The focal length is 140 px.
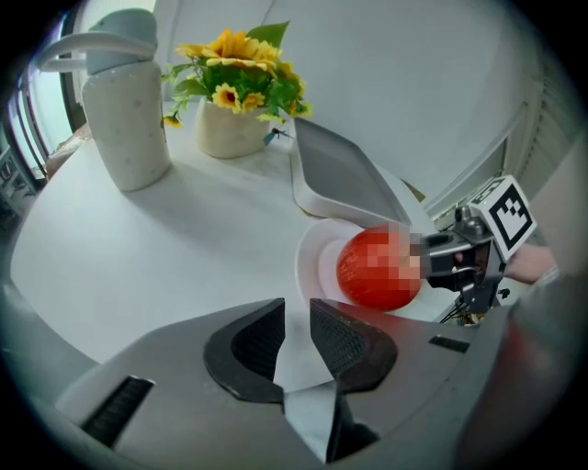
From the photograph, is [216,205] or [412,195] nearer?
[216,205]

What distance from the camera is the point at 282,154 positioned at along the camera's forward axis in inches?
9.58

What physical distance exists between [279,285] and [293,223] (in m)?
0.076

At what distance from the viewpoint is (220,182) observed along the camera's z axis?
6.05 inches

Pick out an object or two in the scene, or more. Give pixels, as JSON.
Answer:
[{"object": "apple", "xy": [368, 272]}]

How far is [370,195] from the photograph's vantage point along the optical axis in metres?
0.273

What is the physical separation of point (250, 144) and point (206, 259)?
17.8 centimetres

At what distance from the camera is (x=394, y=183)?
50.6 centimetres

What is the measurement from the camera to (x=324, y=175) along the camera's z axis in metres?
0.236

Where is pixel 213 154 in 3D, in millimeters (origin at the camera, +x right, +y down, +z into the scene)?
(-120, -115, 168)

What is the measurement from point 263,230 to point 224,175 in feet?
0.310

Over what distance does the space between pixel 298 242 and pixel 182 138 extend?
0.255m

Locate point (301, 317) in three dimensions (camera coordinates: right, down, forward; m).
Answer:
(0.005, 0.076, 0.115)

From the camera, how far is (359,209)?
0.182 meters

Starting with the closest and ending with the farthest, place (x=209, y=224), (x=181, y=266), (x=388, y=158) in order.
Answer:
(x=181, y=266), (x=209, y=224), (x=388, y=158)

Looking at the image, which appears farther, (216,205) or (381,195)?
(381,195)

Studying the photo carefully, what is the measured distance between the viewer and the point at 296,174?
0.628 ft

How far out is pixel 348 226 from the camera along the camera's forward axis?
19.2cm
